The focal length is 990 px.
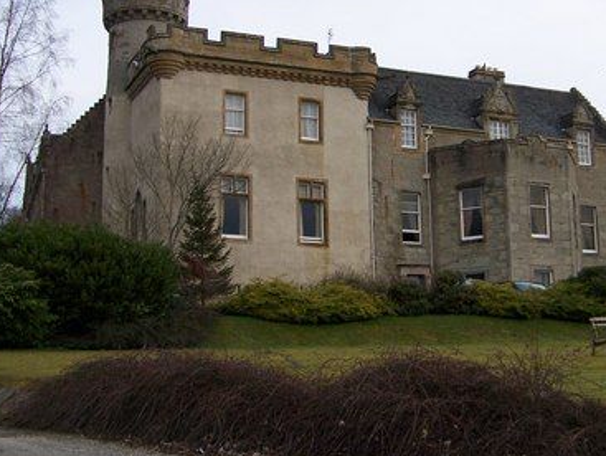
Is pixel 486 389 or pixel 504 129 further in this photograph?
pixel 504 129

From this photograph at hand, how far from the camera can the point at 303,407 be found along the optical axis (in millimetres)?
11630

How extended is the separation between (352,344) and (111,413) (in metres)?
14.4

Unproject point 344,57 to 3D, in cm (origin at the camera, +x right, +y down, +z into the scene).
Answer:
(165, -683, 3919)

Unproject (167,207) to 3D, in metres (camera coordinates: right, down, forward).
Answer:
(-4.69, -0.73, 34.65)

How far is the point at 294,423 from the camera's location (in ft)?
38.0

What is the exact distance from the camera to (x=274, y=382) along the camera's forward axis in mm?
12298

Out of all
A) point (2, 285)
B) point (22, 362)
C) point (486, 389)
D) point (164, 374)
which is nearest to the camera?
point (486, 389)

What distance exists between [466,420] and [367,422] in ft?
3.78

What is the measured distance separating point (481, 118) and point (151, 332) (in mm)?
23455

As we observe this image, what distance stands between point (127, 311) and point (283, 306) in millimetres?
6342

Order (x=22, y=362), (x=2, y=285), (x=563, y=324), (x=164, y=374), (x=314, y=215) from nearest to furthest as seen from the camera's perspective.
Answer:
(x=164, y=374) < (x=22, y=362) < (x=2, y=285) < (x=563, y=324) < (x=314, y=215)

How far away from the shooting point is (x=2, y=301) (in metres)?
23.0

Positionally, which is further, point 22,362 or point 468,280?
point 468,280

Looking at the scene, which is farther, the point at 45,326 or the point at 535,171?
the point at 535,171

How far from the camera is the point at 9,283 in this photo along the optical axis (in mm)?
23424

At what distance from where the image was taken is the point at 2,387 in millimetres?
16354

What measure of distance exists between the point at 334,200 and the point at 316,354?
18373 millimetres

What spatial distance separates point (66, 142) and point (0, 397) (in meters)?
35.2

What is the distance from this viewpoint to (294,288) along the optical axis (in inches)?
1259

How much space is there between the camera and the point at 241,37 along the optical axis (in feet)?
124

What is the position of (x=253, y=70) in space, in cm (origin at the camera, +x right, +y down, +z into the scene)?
(-188, -602, 3765)

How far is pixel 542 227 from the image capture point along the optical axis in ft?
131
